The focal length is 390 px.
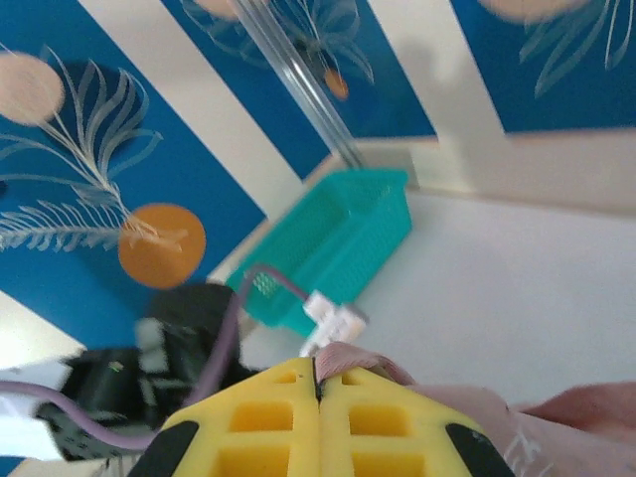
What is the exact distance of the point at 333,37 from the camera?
25.19 inches

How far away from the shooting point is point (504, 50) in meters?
0.44

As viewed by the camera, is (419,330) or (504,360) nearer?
(504,360)

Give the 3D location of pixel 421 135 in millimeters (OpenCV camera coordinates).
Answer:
(181, -176, 665)

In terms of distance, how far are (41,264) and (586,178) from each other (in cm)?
82.0

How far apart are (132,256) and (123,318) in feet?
0.39

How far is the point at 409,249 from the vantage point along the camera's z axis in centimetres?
68.3

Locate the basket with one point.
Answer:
(343, 234)

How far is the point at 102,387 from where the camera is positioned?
0.29 metres

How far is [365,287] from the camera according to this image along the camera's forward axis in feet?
2.22

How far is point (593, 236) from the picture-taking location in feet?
1.61

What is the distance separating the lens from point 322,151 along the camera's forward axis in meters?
0.86

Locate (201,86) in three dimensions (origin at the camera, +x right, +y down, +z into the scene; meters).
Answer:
(-0.211, -0.279, 0.715)

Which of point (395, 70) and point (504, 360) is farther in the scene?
point (395, 70)

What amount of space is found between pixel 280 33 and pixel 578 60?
51.7 cm

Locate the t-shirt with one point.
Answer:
(383, 360)

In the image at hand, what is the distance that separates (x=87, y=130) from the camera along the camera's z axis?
2.100ft

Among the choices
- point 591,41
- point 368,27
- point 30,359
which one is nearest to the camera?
point 591,41

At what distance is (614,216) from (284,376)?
568 millimetres
